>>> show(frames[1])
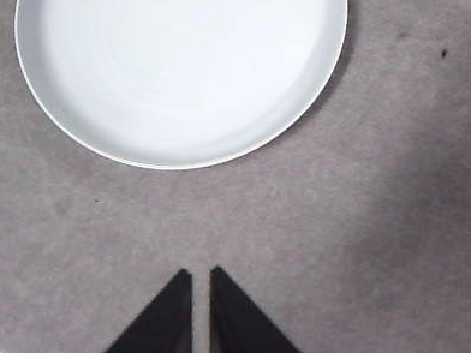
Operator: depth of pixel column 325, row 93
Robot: Around 0.305 meters.
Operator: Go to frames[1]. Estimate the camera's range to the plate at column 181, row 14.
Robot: Depth: 0.315 meters.
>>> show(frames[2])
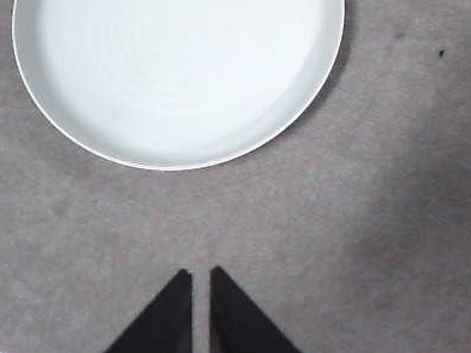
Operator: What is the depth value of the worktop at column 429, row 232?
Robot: Estimated at 0.287 meters.
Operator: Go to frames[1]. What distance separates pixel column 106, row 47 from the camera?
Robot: Pixel column 106, row 47 sits about 0.311 meters away.
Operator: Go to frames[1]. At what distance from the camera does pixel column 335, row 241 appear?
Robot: 0.287 meters, roughly.
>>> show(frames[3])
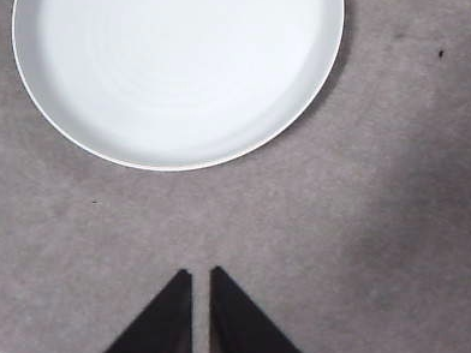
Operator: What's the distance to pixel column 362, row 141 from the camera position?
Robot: Pixel column 362, row 141 sits about 0.298 meters away.
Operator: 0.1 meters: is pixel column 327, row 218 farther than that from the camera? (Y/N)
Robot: Y
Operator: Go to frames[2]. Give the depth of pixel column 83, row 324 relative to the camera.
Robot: 0.281 meters or so.
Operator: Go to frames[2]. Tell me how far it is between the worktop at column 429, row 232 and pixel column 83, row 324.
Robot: Around 0.185 meters, point to point.
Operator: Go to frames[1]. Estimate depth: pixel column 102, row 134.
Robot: 0.295 meters or so.
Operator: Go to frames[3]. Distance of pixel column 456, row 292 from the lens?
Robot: It's about 0.280 meters away.
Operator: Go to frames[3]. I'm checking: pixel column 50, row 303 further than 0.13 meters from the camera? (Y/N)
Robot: Y
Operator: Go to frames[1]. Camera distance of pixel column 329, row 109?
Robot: The depth is 0.302 meters.
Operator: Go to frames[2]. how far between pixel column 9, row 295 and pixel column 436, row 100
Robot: That's roughly 0.254 meters.
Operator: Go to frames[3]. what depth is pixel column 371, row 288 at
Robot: About 0.282 meters.
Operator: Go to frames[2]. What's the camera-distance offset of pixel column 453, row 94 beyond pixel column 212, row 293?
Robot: 0.190 meters.
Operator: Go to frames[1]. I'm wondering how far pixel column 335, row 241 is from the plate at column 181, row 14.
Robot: Around 0.156 meters, point to point.
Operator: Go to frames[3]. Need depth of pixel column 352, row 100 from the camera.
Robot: I'd estimate 0.303 meters.
